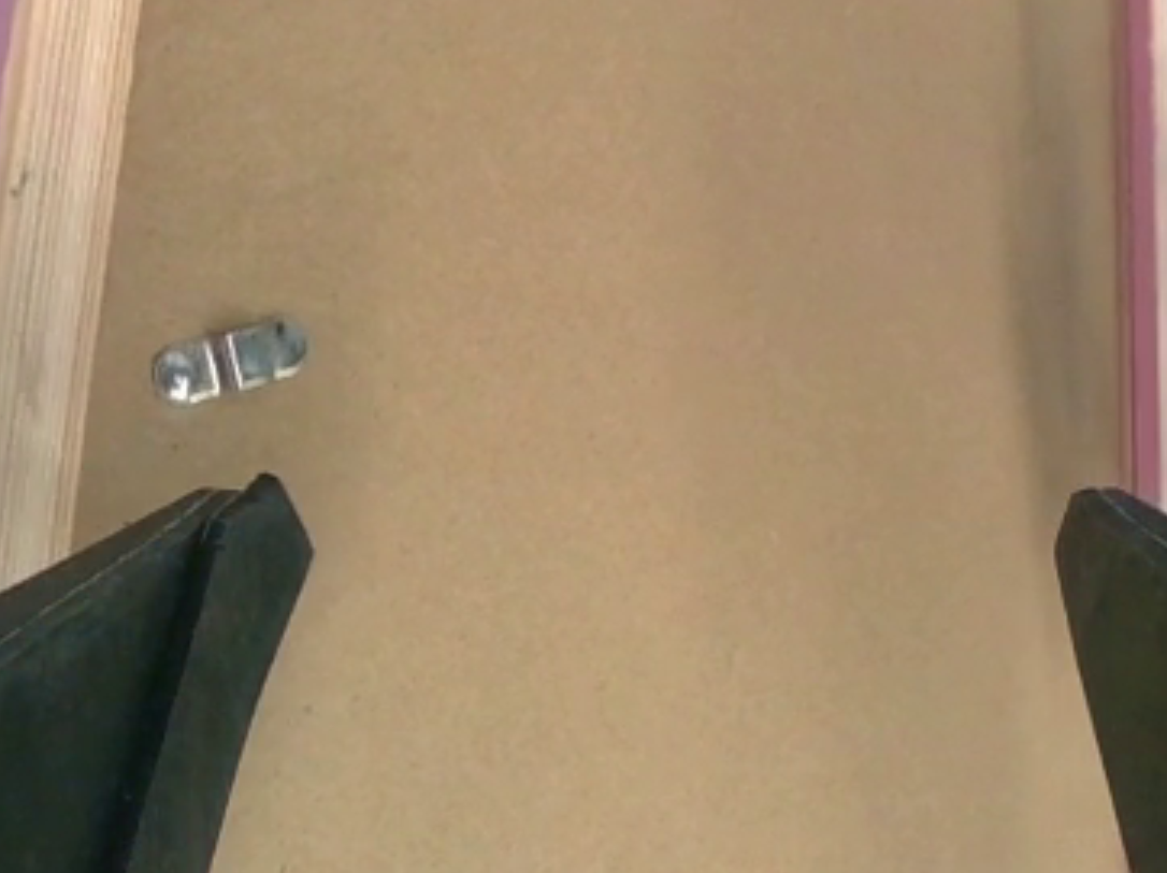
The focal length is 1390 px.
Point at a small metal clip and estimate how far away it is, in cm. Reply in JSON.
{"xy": [217, 365], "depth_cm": 19.1}
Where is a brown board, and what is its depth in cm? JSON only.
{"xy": [623, 98], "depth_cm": 25.7}
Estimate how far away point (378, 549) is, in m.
0.207
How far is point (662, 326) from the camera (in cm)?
25.9
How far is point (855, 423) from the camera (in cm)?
30.2
